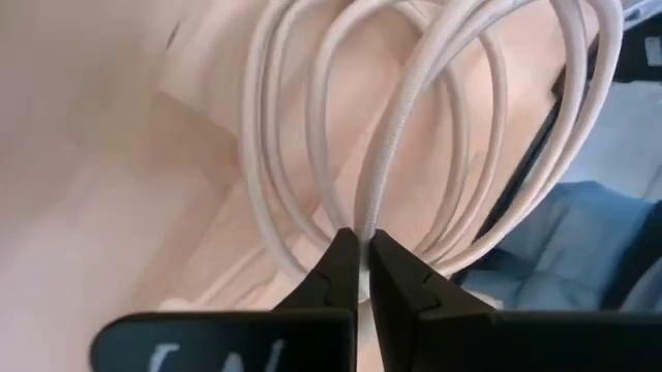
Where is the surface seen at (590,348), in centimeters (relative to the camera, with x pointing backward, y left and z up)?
(-3.6, -2.8, -1.7)

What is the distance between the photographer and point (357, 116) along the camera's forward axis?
172 millimetres

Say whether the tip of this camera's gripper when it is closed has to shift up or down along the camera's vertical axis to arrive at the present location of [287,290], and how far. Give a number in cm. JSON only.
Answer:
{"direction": "down", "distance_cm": 3.7}

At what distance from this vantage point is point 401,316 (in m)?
0.067

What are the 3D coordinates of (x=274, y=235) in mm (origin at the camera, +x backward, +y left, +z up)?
(-149, 26, -20)

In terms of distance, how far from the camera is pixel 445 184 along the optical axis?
8.92 inches

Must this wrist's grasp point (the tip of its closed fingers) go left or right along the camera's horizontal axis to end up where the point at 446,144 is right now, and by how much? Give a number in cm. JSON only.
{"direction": "right", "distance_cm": 6.2}

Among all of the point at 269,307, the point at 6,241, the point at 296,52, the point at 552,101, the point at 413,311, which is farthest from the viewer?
the point at 552,101

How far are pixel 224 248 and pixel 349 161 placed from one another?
0.076 metres

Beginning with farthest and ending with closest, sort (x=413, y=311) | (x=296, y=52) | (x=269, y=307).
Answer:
1. (x=269, y=307)
2. (x=296, y=52)
3. (x=413, y=311)

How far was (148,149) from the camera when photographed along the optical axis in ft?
0.414

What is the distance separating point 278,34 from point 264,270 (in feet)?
0.365

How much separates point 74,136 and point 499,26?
23.1cm

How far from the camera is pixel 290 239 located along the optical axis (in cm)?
17.3

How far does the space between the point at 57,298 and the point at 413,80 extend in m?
0.149

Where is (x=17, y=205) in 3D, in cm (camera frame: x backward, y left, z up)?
(-11.0, 10.5, -0.5)

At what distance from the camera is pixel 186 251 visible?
5.77 inches

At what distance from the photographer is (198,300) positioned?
15.7cm

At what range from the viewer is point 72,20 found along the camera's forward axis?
10.4 cm

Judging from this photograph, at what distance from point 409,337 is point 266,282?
12.3cm

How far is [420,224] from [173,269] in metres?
0.152

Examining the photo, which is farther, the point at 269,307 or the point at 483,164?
the point at 483,164

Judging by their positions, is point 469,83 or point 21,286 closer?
point 21,286

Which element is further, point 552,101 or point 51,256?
point 552,101

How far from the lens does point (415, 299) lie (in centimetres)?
6.4

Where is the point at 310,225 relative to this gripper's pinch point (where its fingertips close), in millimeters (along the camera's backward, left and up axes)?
(-46, 21, 2)

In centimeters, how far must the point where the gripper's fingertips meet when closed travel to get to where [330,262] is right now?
3.2
